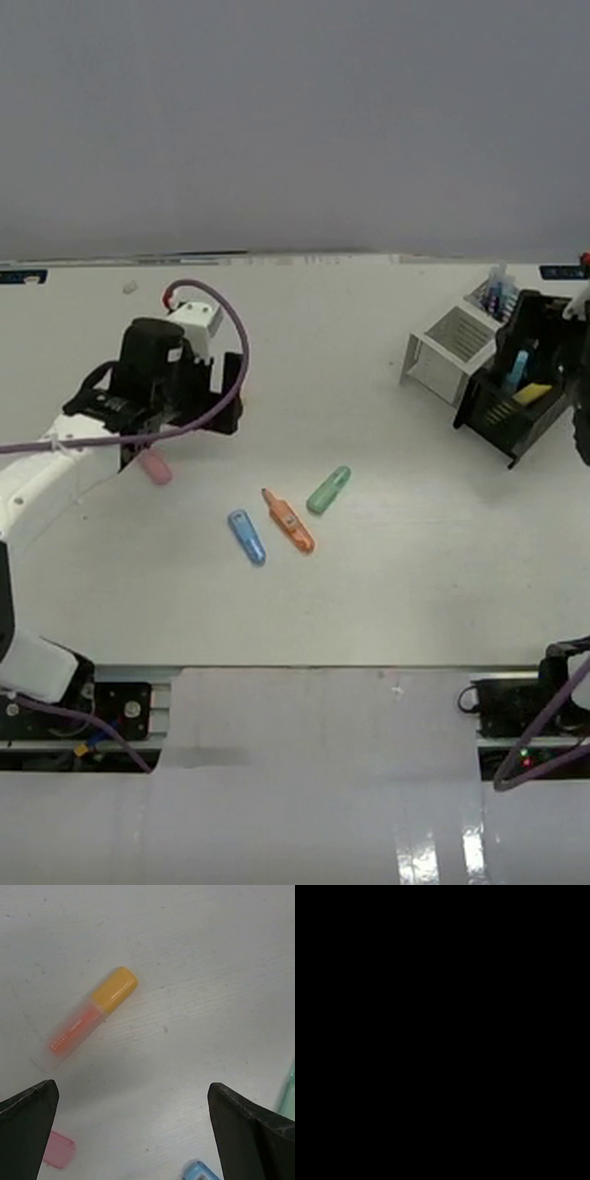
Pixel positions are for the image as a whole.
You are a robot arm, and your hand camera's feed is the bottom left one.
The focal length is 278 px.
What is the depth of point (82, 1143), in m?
0.264
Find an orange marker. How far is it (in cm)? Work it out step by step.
Position in the image: (92, 1018)
Endpoints: (38, 1064), (131, 972)
Size in the image = sqrt((131 - 38)**2 + (1064 - 972)**2) = 131 px
Physical size ~ 12.2 cm
Distance = focal length * physical size / size in the image = 278 * 12.2 / 131 = 25.9 cm
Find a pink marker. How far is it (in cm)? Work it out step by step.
Position in the image: (60, 1150)
Endpoints: (54, 1167), (64, 1136)
Size in the image = sqrt((64 - 54)**2 + (1167 - 1136)**2) = 33 px
Physical size ~ 3.0 cm
Distance = focal length * physical size / size in the image = 278 * 3.0 / 33 = 25.3 cm
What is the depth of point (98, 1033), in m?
0.265
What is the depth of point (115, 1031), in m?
0.266
